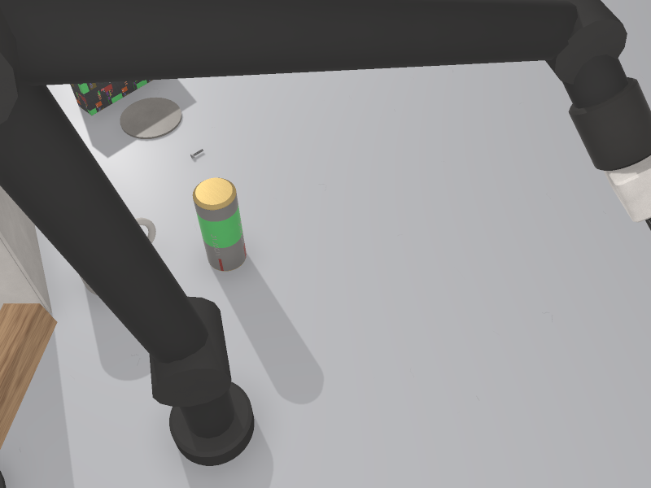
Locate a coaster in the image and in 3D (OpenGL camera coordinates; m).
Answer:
(150, 118), at (-0.290, 0.209, -1.041)

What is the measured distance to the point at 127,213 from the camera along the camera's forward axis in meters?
0.420

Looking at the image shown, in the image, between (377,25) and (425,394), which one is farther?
(425,394)

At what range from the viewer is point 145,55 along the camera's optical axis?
1.106 ft

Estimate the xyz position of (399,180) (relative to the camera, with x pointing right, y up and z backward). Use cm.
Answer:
(11.4, 9.8, -95.8)

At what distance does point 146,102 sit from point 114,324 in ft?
1.432

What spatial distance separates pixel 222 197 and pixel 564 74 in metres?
0.400

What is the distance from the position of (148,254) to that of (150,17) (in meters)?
0.175

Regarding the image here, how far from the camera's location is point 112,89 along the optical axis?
105.4 centimetres

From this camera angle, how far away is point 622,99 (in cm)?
59.0

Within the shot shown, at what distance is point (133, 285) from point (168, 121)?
649 millimetres

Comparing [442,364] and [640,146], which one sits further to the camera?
[442,364]

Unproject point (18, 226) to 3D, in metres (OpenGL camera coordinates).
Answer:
(-0.385, 0.022, -0.784)

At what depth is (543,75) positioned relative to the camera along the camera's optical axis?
112.0 centimetres

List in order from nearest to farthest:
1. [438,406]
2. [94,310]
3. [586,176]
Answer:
[438,406] < [94,310] < [586,176]

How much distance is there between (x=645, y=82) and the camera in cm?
110.7

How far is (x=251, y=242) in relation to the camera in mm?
882

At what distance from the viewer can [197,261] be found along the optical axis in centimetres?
86.2
